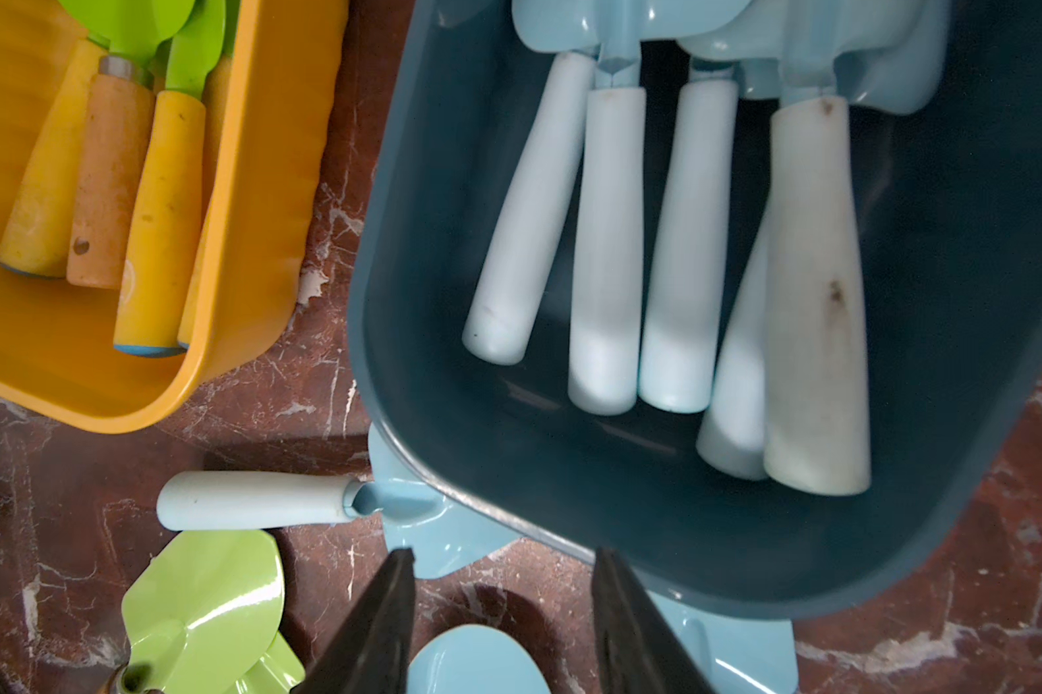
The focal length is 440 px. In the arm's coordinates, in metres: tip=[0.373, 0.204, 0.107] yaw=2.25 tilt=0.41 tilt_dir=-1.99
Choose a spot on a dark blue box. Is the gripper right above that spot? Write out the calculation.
Dark blue box: pixel (1012, 259)
Spot straight below the gripper: (541, 441)
Gap right in the image ≈ 0.116 m
Gap up in the image ≈ 0.061 m
Image right, in the arm's axes = (cos(yaw), sin(yaw)) = (cos(2.25), sin(2.25)) = (-0.628, 0.778)
Image up, in the arm's axes = (-sin(yaw), cos(yaw)) = (-0.778, -0.628)
Move = gap right × image right + gap up × image up = 0.116 × (-0.628, 0.778) + 0.061 × (-0.778, -0.628) = (-0.120, 0.052) m
Goal = tip + move = (0.373, 0.204) + (-0.120, 0.052) = (0.253, 0.256) m
Distance to move = √((-0.120)² + 0.052²) = 0.131 m
Lined up (within 0.02 m)? 0.131 ≥ 0.02, so no
